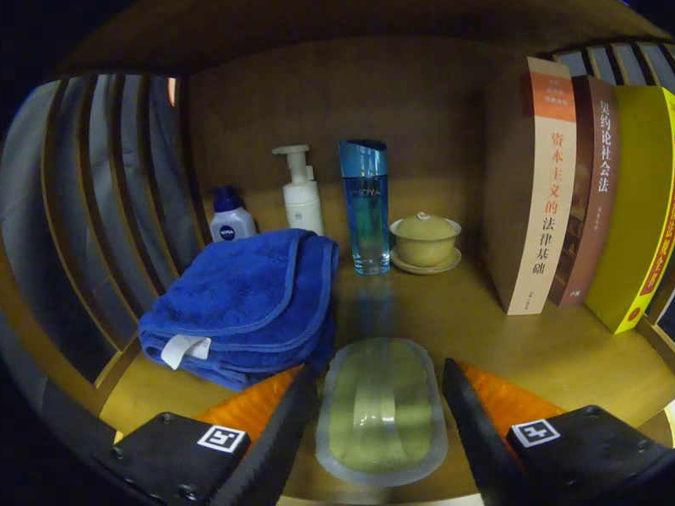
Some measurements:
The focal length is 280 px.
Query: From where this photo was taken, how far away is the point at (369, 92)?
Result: about 12 inches
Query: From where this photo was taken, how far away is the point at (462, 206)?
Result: about 14 inches
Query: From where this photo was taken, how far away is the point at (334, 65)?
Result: about 11 inches
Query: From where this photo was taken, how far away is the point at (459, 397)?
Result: about 4 inches
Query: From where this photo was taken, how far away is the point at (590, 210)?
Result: about 7 inches
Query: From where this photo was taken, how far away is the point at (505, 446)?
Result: about 2 inches
